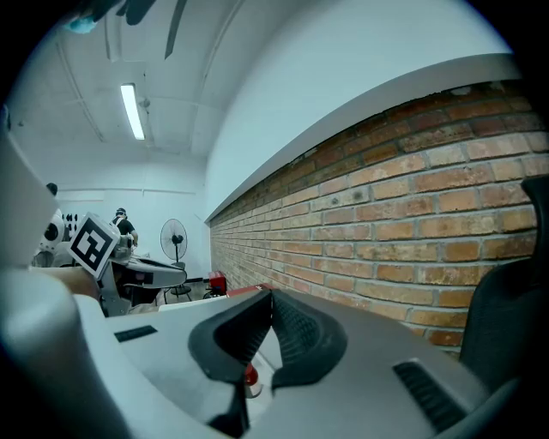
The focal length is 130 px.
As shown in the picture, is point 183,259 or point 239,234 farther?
point 183,259

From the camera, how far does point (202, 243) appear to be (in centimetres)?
258.2

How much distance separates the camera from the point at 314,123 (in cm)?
33.2

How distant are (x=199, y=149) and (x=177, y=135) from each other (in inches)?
22.95

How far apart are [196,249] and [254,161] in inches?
103.29

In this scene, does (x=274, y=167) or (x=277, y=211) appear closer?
(x=274, y=167)

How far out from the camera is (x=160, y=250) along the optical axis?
2.14 metres

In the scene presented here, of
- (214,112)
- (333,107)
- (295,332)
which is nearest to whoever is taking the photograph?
(295,332)

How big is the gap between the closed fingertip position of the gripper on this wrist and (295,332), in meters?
0.05

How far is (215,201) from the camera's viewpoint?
1474 millimetres

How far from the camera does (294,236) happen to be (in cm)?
58.7

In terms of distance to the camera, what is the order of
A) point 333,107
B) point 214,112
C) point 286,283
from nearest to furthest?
1. point 333,107
2. point 286,283
3. point 214,112

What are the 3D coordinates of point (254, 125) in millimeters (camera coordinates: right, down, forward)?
(-126, -581, 684)

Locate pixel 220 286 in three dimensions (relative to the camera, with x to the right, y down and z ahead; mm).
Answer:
(-699, 862, 1501)

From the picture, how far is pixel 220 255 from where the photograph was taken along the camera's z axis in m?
1.78

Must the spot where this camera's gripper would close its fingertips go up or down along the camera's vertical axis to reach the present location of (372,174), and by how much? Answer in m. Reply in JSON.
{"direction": "up", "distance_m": 0.191}

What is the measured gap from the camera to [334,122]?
318 mm

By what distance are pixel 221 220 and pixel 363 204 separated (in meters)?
1.74

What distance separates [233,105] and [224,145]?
50.9 cm

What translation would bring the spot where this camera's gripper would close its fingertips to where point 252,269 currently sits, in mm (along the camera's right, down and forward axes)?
(-160, 316, 820)

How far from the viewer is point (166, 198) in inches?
90.61

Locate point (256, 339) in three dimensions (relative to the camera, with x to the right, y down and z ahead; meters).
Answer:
(-0.015, 0.093, 0.079)

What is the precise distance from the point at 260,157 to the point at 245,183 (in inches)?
9.24

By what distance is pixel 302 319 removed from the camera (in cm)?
7.0

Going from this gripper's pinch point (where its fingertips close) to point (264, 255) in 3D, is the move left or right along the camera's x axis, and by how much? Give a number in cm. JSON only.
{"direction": "left", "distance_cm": 5.7}

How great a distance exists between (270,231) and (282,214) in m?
0.14
